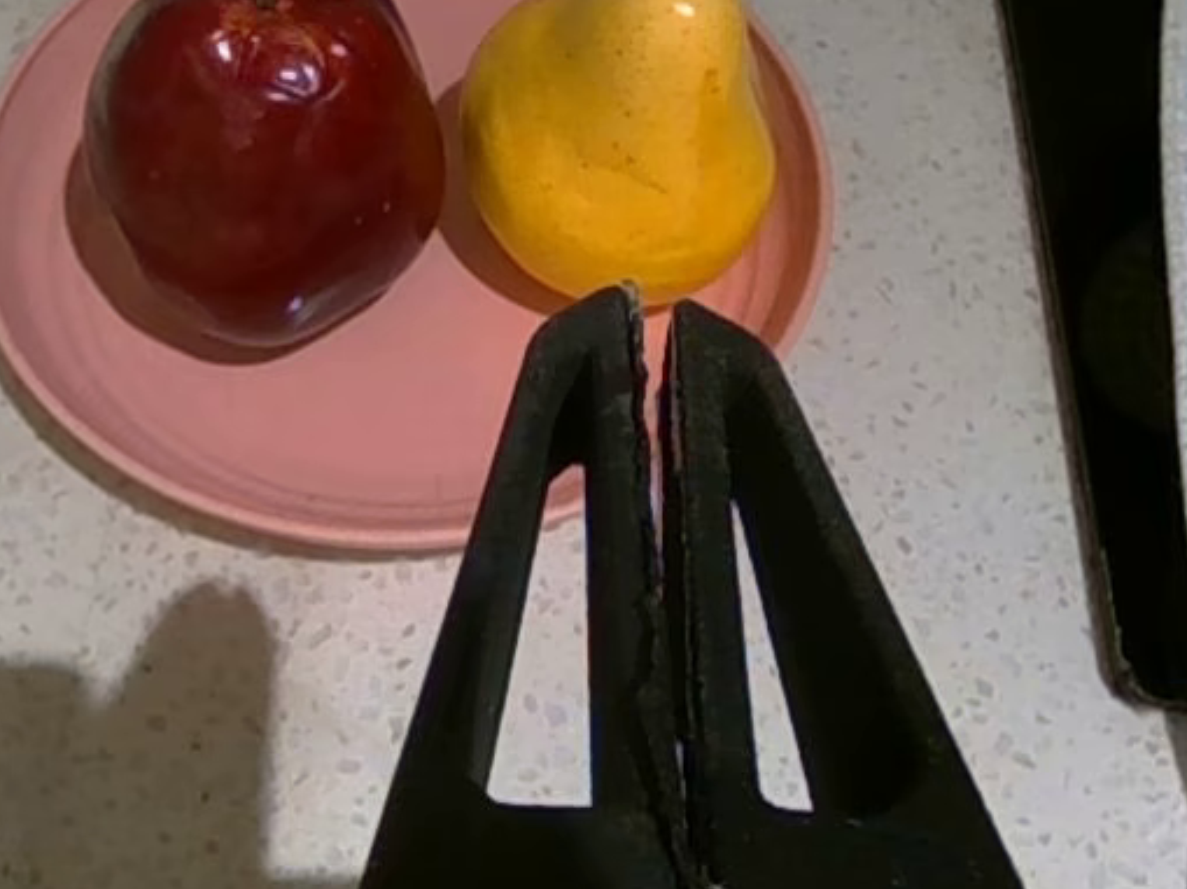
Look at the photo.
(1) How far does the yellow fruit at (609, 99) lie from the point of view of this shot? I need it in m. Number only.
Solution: 0.306
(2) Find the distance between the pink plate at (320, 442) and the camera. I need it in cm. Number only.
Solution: 33.5
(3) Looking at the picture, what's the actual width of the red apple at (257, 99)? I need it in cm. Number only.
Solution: 7.4
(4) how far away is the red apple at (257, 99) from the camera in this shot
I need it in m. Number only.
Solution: 0.285
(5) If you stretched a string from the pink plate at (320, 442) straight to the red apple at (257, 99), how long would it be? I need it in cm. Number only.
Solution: 8.3
